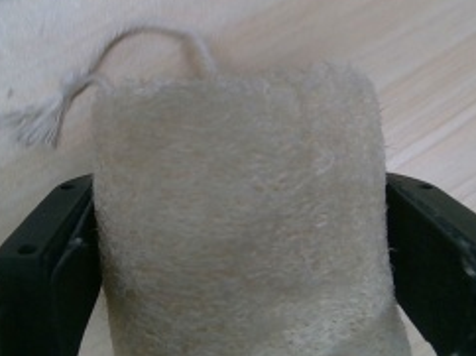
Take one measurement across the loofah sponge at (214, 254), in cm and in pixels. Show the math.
Physical size ≈ 5.3 cm
Edges: (102, 267), (383, 235)
Apparent size = sqrt((383 - 102)^2 + (267 - 235)^2) = 283 px
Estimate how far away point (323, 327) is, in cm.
7.2
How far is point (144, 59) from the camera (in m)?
0.115
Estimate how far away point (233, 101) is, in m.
0.070
